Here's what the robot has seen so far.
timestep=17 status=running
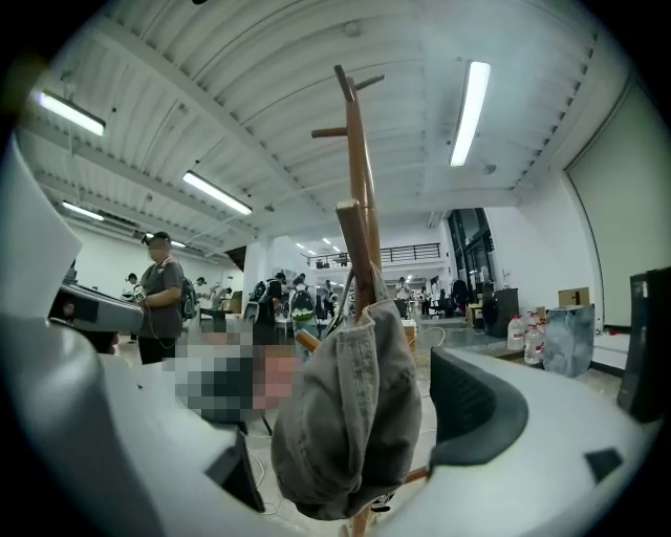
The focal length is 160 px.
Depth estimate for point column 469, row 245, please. 5.21 m.
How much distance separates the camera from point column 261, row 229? 4.16 m.
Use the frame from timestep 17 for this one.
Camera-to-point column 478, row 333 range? 3.04 m.
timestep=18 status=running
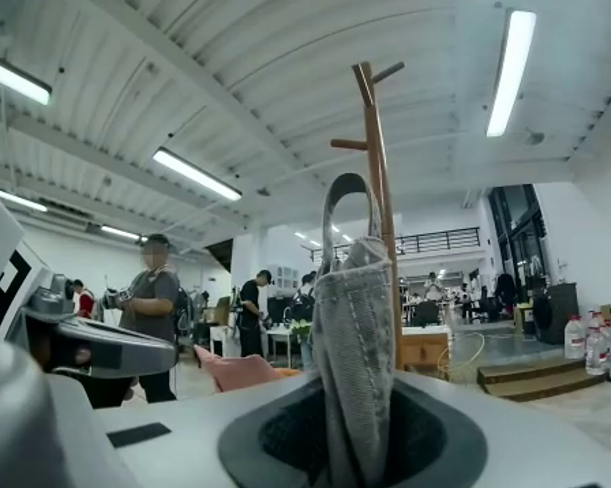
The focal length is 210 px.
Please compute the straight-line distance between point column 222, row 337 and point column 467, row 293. 7.51 m.
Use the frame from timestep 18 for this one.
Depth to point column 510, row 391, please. 1.15 m.
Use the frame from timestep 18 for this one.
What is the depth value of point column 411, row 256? 6.83 m.
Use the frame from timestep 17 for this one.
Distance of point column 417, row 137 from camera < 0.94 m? No.
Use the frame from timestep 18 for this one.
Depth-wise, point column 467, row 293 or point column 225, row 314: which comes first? Point column 225, row 314.
